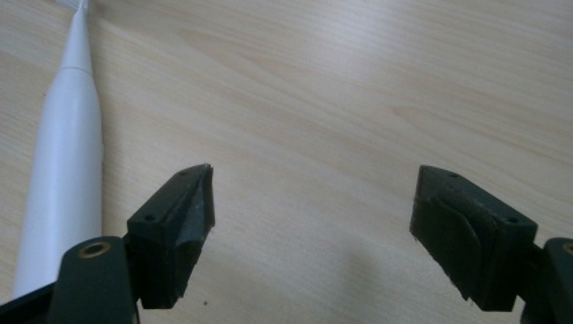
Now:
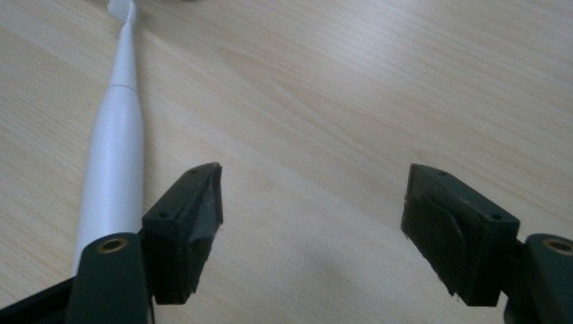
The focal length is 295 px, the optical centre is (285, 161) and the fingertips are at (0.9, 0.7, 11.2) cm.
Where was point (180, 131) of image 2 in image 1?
[141, 112]
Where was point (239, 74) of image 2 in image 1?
[202, 52]
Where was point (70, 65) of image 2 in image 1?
[21, 59]
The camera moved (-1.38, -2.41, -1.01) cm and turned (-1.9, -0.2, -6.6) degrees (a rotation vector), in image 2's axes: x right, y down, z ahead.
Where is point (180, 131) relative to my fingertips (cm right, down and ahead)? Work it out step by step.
Same point in image 1: (141, 112)
Lens distortion: small
With the camera's turn undone = (141, 112) rotated by (1.9, 0.2, 6.6) degrees = (148, 86)
Disparity in y = 86 - 131 = -45 px
Pixels from centre = 86 - 161 = -75 px
Depth = (focal length × move down - pixels from centre × move ahead) / disparity = (295 × (-2.41) - (-75) × (-1.01)) / (-45) = (-710.95 - 75.75) / (-45) = -786.7 / (-45) = 17.5 cm
Right of the camera = (x - centre x) × depth / focal length = (180 - 285) × 17.5 / 295 = -6.2 cm
Down from the camera = (y - centre y) × depth / focal length = (131 - 161) × 17.5 / 295 = -1.8 cm
Offset = (right, down, depth) - fingertips = (-6.2, -1.8, 17.5) - (0.9, 0.7, 11.2) = (-7.1, -2.5, 6.3) cm
Between the fingers? no
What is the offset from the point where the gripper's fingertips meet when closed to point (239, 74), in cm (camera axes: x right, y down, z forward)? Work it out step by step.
Same point in image 1: (202, 52)
Lens distortion: small
With the camera's turn undone = (202, 52) rotated by (1.9, 0.2, 6.6) degrees = (216, 32)
Disparity in y = 32 - 74 = -42 px
Pixels from centre = 32 - 161 = -129 px
Depth = (focal length × move down - pixels from centre × move ahead) / disparity = (295 × (-2.41) - (-129) × (-1.01)) / (-42) = (-710.95 - 130.29) / (-42) = -841.24 / (-42) = 20.0 cm
Right of the camera = (x - centre x) × depth / focal length = (239 - 285) × 20.0 / 295 = -3.1 cm
Down from the camera = (y - centre y) × depth / focal length = (74 - 161) × 20.0 / 295 = -5.9 cm
Offset = (right, down, depth) - fingertips = (-3.1, -5.9, 20.0) - (0.9, 0.7, 11.2) = (-4.0, -6.6, 8.8) cm
Between the fingers? no
